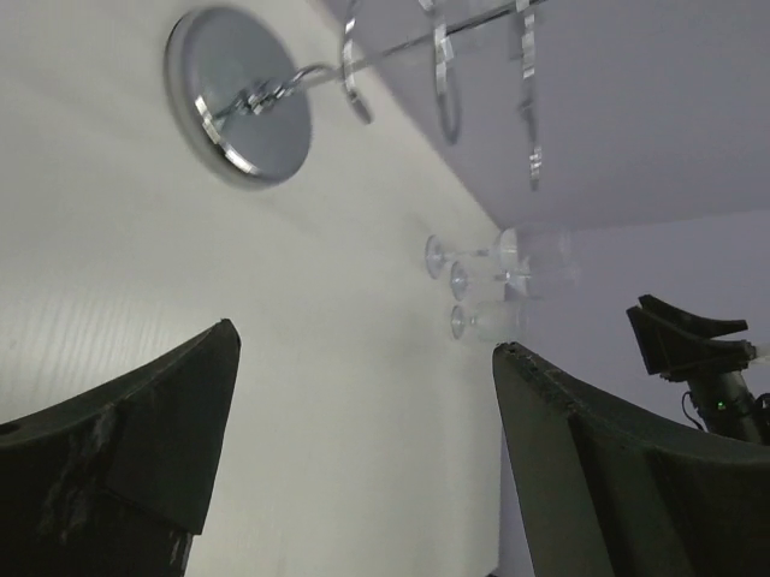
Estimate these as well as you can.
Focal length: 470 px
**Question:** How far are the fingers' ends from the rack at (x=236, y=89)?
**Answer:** 31.2cm

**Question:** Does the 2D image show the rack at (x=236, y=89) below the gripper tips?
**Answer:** no

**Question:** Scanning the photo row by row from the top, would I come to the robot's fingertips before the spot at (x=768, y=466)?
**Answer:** yes

